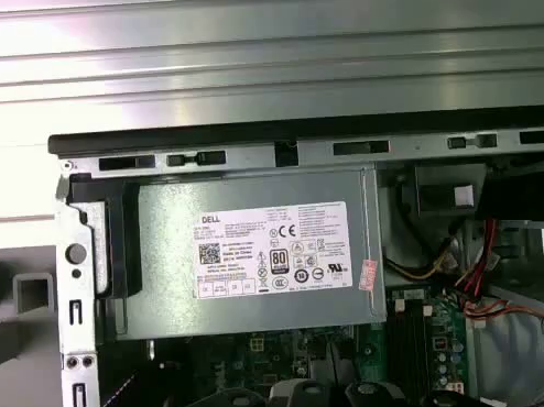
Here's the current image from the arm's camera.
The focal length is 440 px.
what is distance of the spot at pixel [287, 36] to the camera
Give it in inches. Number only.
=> 14.9
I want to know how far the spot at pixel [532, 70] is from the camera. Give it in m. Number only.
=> 0.366
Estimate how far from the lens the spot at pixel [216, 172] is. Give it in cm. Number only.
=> 21.2
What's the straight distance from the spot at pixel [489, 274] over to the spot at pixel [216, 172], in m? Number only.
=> 0.233
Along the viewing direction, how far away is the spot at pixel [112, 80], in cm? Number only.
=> 38.5
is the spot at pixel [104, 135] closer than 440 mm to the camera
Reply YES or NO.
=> YES
